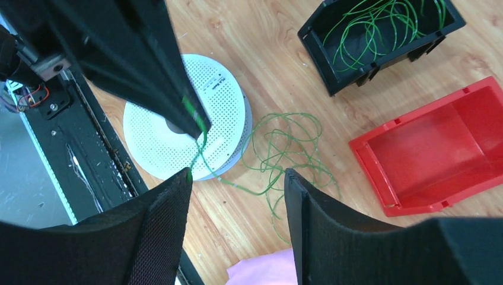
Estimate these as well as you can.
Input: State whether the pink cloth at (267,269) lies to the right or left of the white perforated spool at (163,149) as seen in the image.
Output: Right
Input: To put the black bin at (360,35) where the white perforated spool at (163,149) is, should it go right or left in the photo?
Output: Left
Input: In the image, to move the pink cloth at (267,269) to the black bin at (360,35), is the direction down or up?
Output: Up
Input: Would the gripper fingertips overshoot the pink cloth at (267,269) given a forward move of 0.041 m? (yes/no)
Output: Yes
